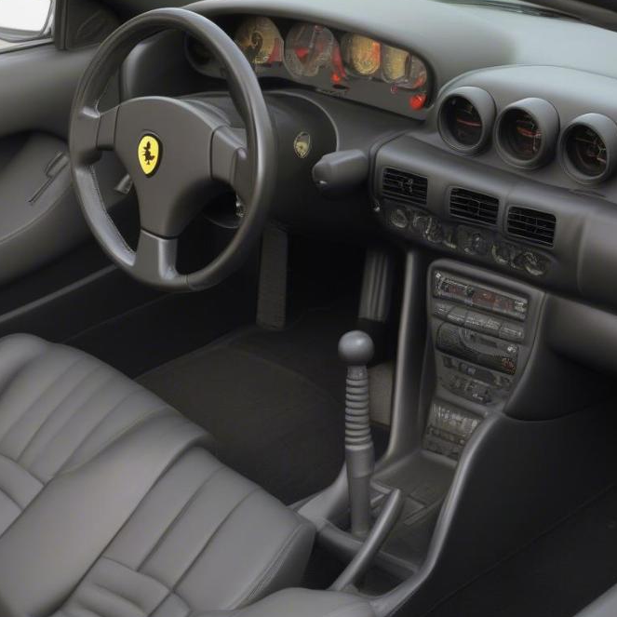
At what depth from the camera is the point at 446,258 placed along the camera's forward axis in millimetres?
2341

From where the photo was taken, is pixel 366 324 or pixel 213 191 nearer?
pixel 213 191

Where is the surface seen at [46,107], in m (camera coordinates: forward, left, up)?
(2.67, 0.61, 0.47)

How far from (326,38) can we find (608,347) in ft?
2.80

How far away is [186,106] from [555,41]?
77cm

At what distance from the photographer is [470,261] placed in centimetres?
228

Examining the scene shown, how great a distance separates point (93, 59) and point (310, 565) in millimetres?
1036

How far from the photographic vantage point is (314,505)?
233cm

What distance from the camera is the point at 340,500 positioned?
2346mm

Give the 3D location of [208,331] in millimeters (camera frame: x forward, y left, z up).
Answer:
(3160, 272, -64)

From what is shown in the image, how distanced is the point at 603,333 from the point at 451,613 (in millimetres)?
626

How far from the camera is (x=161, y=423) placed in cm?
196

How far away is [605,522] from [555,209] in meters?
0.86

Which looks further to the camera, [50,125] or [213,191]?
[50,125]

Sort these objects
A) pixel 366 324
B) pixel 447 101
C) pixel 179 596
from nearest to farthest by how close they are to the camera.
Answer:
pixel 179 596 → pixel 447 101 → pixel 366 324

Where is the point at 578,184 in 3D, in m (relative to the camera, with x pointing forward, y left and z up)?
(2.02, -0.47, 0.21)

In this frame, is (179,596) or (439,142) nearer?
(179,596)

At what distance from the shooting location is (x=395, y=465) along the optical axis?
246 centimetres

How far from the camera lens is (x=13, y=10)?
8.49ft

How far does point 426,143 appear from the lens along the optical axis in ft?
7.42

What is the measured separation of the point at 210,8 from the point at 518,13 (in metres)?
0.65

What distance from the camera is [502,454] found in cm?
232

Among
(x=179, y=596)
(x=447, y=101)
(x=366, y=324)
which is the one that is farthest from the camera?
(x=366, y=324)
